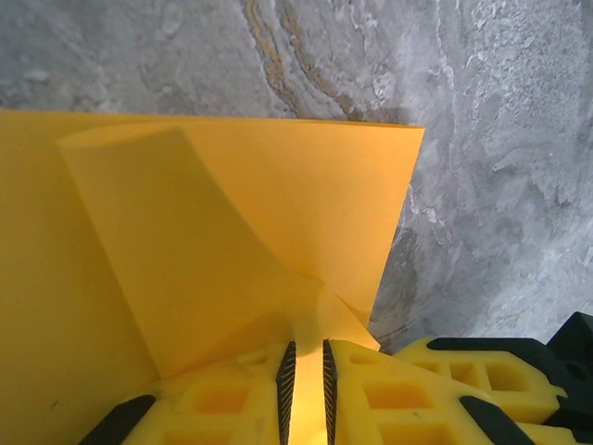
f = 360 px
farther target (the spot at [561, 275], the spot at [263, 102]) = The spot at [561, 275].
farther target (the spot at [263, 121], the spot at [466, 232]) = The spot at [466, 232].
distance from camera to the spot at [537, 364] = 11 cm.
the spot at [574, 395] depth from viewpoint = 10 cm.
the spot at [332, 311] distance from viewpoint = 9 cm.
